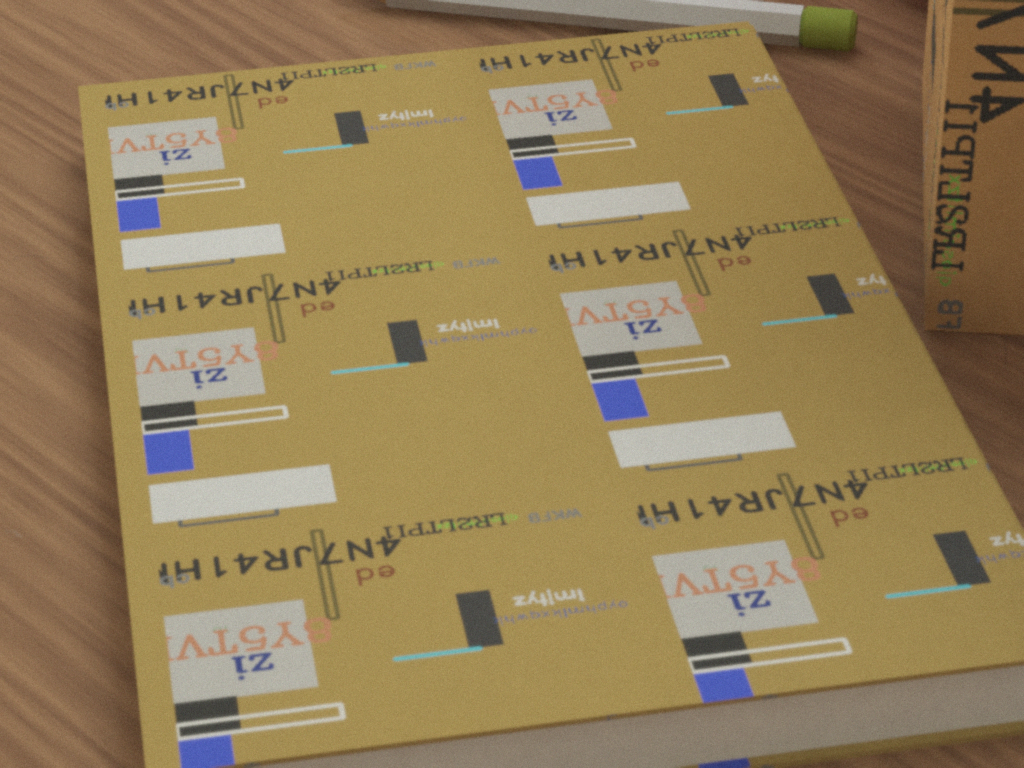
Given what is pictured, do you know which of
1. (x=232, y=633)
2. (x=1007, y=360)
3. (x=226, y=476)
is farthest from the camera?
(x=1007, y=360)

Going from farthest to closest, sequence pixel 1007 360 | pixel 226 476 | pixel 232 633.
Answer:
pixel 1007 360
pixel 226 476
pixel 232 633

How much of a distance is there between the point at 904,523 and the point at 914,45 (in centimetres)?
18.8

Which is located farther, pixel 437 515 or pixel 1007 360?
pixel 1007 360

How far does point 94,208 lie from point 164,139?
2.8cm

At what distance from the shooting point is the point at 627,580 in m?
0.421

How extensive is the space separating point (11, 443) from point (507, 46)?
0.145 m

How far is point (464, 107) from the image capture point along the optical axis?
542mm

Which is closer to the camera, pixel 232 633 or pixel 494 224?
pixel 232 633

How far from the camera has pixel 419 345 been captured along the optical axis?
474 millimetres

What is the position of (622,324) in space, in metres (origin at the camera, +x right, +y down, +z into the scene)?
(0.019, -0.010, 0.479)

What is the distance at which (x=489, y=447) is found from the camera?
0.450m

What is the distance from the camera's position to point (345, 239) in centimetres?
50.3

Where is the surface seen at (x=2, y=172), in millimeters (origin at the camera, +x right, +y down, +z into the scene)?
(-103, -43, 554)

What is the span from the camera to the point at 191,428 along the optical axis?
0.455m

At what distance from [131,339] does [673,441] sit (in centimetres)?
9.8

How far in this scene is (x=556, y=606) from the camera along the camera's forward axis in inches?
16.39

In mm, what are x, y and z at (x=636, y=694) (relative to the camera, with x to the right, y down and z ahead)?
(18, 45, 400)

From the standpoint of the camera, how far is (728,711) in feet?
1.321

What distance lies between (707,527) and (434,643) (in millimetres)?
50

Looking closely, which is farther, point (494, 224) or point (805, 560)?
point (494, 224)

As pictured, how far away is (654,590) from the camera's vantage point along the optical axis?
419mm

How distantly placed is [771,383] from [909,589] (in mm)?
58
